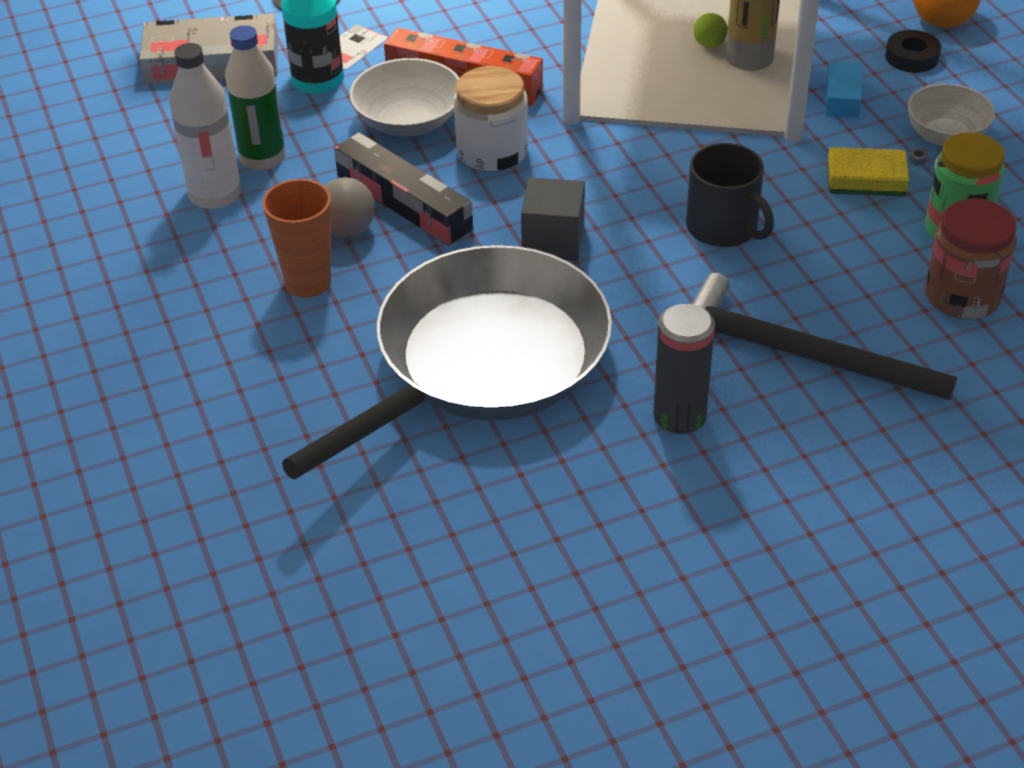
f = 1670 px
depth to the jar at <491, 119> ... 190 cm
depth to the bottle at <254, 102> ... 190 cm
range the cup at <301, 234> to the jar at <491, 119> ... 29 cm
